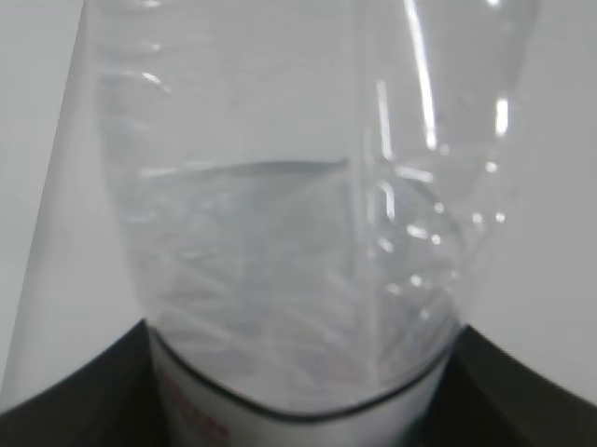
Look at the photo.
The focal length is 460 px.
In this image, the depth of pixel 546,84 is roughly 11.2 inches.
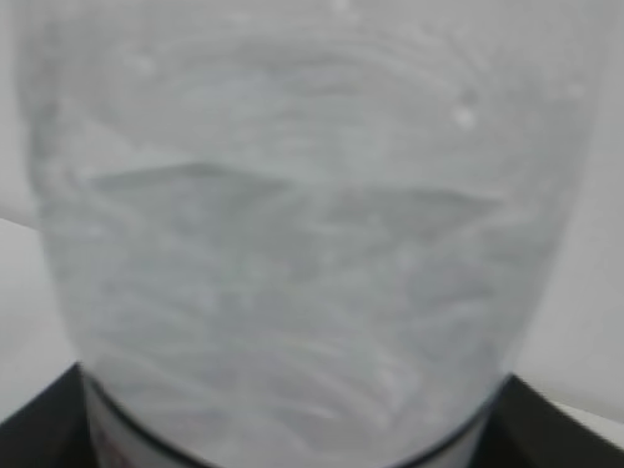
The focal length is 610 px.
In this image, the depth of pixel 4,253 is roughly 20.9 inches.
